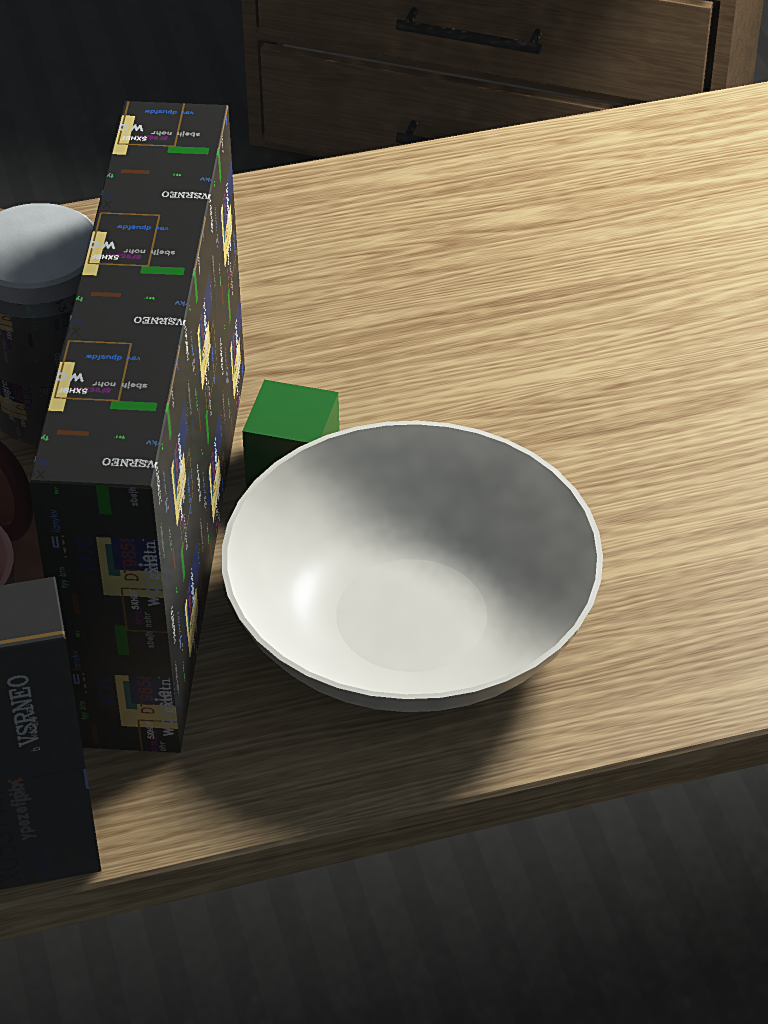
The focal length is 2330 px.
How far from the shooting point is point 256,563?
122.7 cm

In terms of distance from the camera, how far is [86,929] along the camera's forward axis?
75.10 inches

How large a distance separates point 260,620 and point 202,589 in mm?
44

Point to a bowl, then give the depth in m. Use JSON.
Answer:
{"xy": [412, 564], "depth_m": 1.258}

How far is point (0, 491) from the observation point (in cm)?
130.3

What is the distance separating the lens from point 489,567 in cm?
125.4

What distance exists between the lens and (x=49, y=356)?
127.3 cm

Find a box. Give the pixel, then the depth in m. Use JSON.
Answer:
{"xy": [144, 425], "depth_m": 1.065}

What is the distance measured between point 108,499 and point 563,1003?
942 mm

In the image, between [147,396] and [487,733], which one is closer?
[147,396]

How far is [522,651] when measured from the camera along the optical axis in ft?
3.949

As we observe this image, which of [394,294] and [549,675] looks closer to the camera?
[549,675]

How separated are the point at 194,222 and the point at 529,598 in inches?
10.42

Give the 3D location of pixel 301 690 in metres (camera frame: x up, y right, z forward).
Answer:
(-0.092, -0.043, 1.202)

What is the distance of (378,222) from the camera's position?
4.822ft

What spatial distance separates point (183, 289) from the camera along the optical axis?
113.1 centimetres

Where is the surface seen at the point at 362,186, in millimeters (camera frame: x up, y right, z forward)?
(209, -14, 1495)

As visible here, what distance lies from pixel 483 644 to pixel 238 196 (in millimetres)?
410

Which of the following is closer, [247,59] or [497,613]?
[497,613]
